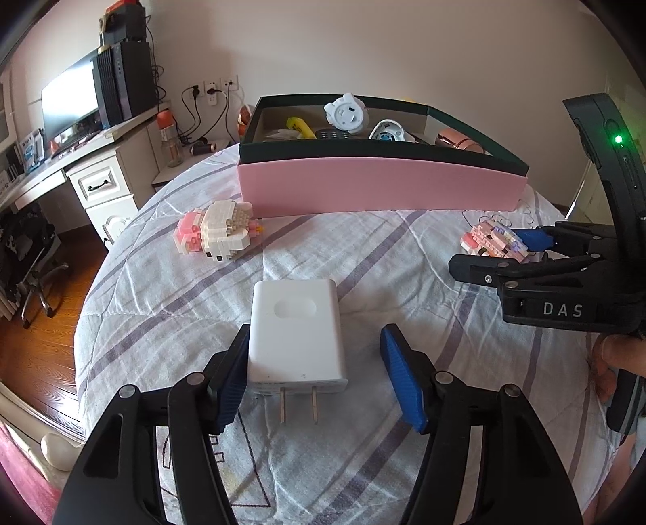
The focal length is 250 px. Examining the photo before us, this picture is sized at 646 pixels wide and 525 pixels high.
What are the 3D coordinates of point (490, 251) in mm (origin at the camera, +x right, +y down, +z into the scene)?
(120, -10, 142)

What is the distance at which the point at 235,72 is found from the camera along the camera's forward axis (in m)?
0.87

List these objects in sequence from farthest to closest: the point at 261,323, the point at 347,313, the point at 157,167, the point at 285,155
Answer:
the point at 157,167
the point at 285,155
the point at 347,313
the point at 261,323

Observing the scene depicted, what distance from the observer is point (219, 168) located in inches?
9.55

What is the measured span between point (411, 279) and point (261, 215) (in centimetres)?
11.5

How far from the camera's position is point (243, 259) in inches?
5.93

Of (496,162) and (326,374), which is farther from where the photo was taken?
(496,162)

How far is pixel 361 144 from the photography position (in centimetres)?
15.3

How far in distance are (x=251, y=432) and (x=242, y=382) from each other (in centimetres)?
2.3

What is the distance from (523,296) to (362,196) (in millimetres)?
133

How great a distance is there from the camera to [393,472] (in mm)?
70

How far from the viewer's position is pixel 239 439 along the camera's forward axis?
0.261 feet

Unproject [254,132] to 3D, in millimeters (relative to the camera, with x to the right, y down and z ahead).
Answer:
(-59, -126, 205)

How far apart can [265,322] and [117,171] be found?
0.92m

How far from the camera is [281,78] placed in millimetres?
933

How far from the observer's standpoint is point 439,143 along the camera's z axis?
0.862ft

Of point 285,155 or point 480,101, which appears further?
point 480,101

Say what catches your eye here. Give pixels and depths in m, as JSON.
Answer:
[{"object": "white charger", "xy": [296, 335], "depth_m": 0.096}, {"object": "quilt", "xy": [161, 315], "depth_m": 0.117}, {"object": "pink box", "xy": [379, 189], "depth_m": 0.179}]
